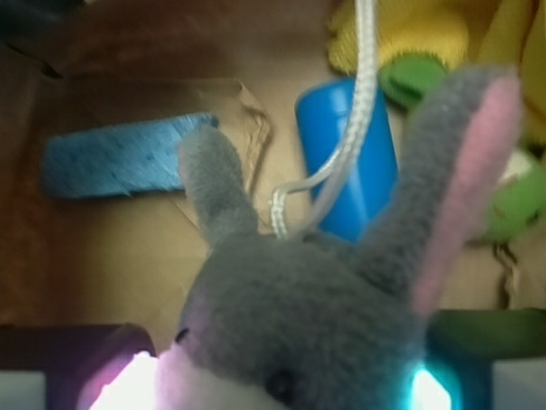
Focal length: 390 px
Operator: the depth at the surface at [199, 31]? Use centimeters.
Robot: 15.6 cm.
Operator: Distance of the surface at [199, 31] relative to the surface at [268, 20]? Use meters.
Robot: 0.028 m.
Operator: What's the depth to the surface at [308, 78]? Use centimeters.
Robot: 16.1 cm.
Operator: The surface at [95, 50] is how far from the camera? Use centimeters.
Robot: 15.2 cm.
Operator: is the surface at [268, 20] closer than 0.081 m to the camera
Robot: No.
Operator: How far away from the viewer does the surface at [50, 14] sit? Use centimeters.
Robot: 7.3 cm.
